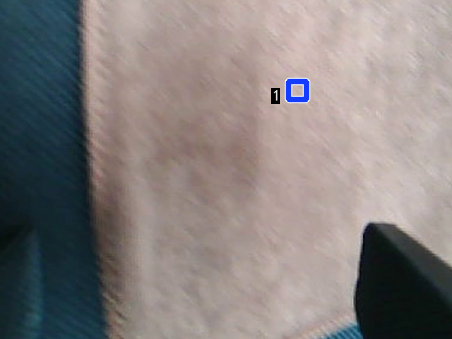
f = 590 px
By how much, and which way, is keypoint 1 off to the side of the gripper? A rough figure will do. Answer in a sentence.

My estimate is 3 centimetres right.

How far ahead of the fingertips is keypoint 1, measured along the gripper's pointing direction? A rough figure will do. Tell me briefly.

About 5 centimetres along the axis.

